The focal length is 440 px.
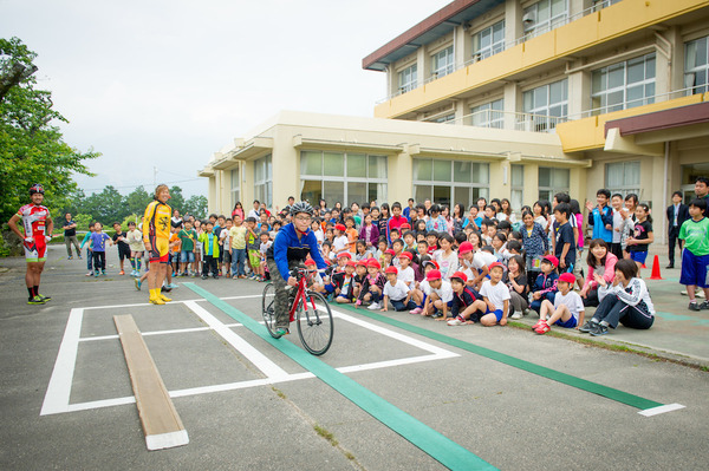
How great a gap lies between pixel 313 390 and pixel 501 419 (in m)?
1.79

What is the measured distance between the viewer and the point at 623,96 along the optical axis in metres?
22.5

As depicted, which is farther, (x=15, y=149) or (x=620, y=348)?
(x=15, y=149)

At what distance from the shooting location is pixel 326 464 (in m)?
3.05

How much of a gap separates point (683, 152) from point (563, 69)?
8096 millimetres

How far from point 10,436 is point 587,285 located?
24.8 ft

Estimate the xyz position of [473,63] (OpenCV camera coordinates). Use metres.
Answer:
(8.13, -11.81, 30.12)

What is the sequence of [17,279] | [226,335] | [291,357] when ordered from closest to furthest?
[291,357] < [226,335] < [17,279]

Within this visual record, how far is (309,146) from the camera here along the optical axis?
1852cm

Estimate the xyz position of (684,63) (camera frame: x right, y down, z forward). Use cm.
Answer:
(1504, -785, 2003)

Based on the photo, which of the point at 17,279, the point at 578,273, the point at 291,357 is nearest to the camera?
the point at 291,357

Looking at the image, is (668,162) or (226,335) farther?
(668,162)

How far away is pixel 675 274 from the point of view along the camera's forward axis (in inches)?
460

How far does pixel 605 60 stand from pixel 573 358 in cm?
2255

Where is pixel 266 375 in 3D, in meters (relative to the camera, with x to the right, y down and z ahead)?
(-0.97, 1.54, 4.83)

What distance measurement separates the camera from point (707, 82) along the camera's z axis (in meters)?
19.2

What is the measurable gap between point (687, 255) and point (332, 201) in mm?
14042

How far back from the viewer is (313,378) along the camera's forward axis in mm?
4754

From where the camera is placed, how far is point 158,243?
8844mm

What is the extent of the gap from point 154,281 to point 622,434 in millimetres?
8428

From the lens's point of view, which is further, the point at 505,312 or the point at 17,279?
the point at 17,279

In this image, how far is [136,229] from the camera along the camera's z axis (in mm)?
13656

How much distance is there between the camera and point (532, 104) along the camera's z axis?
27375mm
